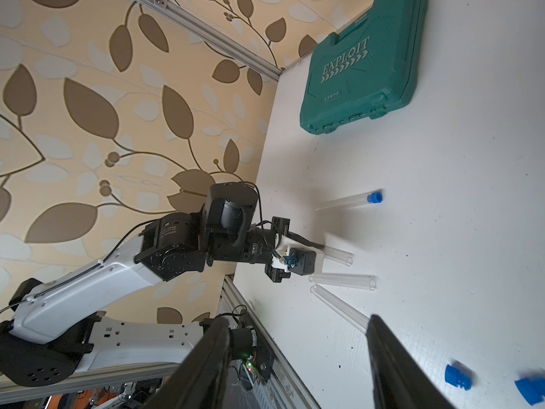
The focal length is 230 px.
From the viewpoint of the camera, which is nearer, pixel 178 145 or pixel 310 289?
pixel 310 289

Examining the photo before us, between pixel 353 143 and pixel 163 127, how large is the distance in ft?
1.909

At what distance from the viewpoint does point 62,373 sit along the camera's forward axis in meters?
0.390

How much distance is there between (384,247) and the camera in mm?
326

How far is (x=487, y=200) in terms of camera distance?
0.749ft

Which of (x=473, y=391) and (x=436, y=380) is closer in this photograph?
(x=473, y=391)

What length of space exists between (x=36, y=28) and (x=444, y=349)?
97.7 cm

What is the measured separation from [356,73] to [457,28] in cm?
13.9

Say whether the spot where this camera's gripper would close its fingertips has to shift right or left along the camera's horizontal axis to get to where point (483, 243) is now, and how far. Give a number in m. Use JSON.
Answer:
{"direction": "right", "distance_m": 0.217}

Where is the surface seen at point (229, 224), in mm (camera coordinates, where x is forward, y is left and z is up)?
(349, 62, -27)

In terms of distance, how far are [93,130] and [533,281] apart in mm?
886

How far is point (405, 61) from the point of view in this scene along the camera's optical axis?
1.018 feet

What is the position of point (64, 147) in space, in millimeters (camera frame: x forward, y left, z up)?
(632, 526, 137)

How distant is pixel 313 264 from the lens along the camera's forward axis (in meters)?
0.346

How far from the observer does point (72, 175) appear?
2.124ft

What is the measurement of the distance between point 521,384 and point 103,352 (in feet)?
1.876

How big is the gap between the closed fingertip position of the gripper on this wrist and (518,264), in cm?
25.0

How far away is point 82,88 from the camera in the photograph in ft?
2.073

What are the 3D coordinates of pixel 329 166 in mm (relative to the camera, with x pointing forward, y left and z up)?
(463, -120, 74)

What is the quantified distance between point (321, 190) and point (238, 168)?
445mm

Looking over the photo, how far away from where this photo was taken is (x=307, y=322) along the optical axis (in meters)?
0.439

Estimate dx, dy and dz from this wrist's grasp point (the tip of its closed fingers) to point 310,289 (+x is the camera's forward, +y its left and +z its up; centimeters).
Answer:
(35.1, -6.8, -10.5)

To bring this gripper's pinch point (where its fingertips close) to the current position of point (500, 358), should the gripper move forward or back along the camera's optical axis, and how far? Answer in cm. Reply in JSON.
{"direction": "forward", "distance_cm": 10.6}

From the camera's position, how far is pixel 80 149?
647 mm

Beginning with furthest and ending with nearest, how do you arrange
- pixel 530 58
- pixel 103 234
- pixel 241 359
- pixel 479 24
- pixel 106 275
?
pixel 103 234 > pixel 241 359 > pixel 106 275 > pixel 479 24 > pixel 530 58

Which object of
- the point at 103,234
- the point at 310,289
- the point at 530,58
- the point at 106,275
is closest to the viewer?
the point at 530,58
